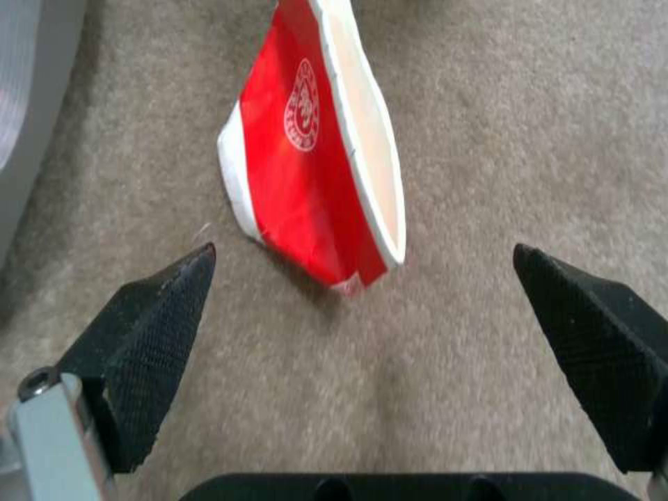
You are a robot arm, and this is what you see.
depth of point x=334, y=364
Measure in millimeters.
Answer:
Close to 199mm.
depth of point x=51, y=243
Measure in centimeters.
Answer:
I'd say 19.5cm.
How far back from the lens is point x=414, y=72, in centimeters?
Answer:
Maybe 26.3cm.
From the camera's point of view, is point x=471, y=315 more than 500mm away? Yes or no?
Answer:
No.
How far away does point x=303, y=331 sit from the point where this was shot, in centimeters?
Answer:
Estimated at 20.1cm.
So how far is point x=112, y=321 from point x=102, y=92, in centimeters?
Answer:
Roughly 19.5cm.
